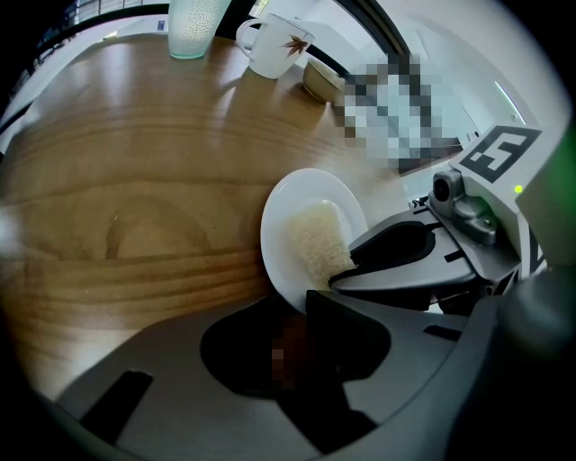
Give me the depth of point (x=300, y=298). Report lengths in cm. 10.6 cm
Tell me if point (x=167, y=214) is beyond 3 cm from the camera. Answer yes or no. yes
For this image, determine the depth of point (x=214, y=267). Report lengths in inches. 3.3 in
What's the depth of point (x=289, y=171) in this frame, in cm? 13.4 cm
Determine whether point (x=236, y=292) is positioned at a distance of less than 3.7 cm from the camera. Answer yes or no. no
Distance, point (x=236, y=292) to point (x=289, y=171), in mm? 121 mm
